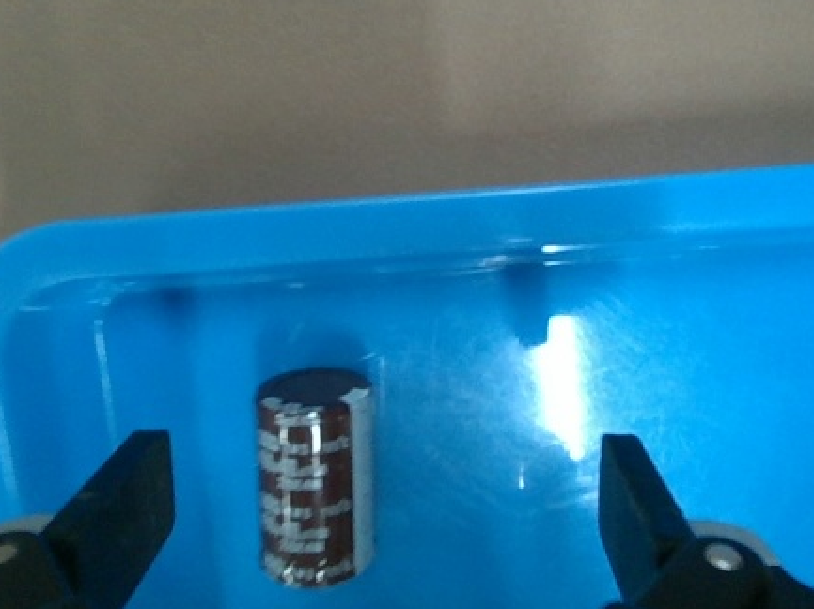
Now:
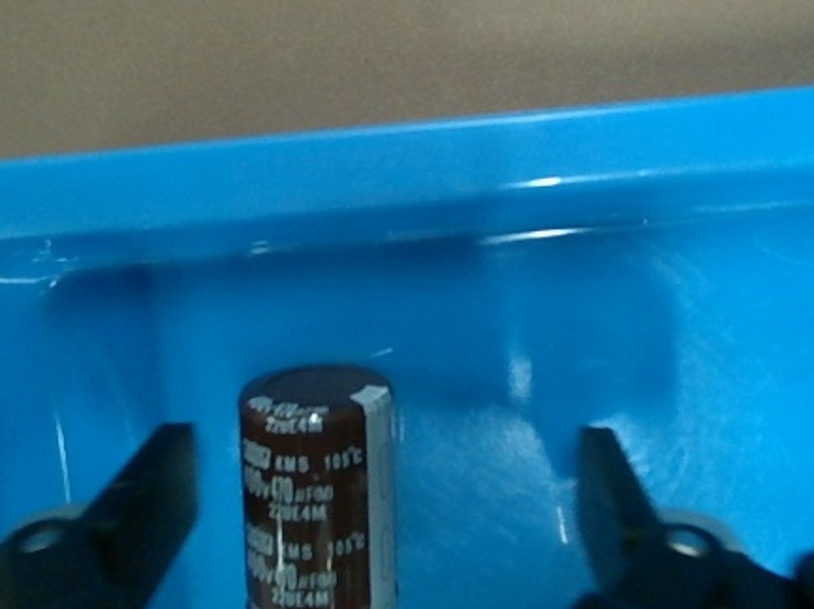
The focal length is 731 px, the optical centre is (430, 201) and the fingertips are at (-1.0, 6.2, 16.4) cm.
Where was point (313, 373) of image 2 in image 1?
[314, 375]
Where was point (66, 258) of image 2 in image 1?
[118, 285]
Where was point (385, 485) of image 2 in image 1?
[366, 463]
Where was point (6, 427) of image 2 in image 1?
[72, 411]
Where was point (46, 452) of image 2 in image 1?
[102, 430]
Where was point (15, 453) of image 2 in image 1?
[79, 431]
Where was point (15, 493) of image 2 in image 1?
[78, 459]
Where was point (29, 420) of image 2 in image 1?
[92, 405]
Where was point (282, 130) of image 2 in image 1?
[287, 200]
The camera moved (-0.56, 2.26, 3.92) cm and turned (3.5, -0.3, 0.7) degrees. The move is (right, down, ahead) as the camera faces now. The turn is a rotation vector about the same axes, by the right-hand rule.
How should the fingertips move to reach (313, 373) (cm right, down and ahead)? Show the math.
Same point in image 1: (314, 375)
Lens distortion: small
Without the rotation = (314, 375) rotated by (-3.5, 0.3, -0.7) degrees = (318, 424)
Disparity in y = 424 - 373 = 51 px
Pixels from centre = 424 - 201 = 223 px
Depth = (focal length × move down - pixels from centre × move ahead) / disparity = (731 × 2.26 - 223 × 3.92) / 51 = (1652.06 - 874.16) / 51 = 777.9 / 51 = 15.3 cm
Right of the camera = (x - centre x) × depth / focal length = (313 - 430) × 15.3 / 731 = -2.4 cm
Down from the camera = (y - centre y) × depth / focal length = (373 - 201) × 15.3 / 731 = 3.6 cm
From the fingertips = (right, down, depth) - fingertips = (-2.4, 3.6, 15.3) - (-1.0, 6.2, 16.4) = (-1.4, -2.6, -1.1) cm
Between the fingers? no
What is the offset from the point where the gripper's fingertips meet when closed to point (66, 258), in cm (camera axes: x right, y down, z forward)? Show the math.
Same point in image 1: (118, 285)
Lens distortion: small
Without the rotation = (118, 285) rotated by (-3.5, 0.3, -0.7) degrees = (121, 334)
Disparity in y = 334 - 258 = 76 px
Pixels from centre = 334 - 201 = 133 px
Depth = (focal length × move down - pixels from centre × move ahead) / disparity = (731 × 2.26 - 133 × 3.92) / 76 = (1652.06 - 521.36) / 76 = 1130.7 / 76 = 14.9 cm
Right of the camera = (x - centre x) × depth / focal length = (66 - 430) × 14.9 / 731 = -7.4 cm
Down from the camera = (y - centre y) × depth / focal length = (258 - 201) × 14.9 / 731 = 1.2 cm
From the fingertips = (right, down, depth) - fingertips = (-7.4, 1.2, 14.9) - (-1.0, 6.2, 16.4) = (-6.4, -5.0, -1.5) cm
Between the fingers? no
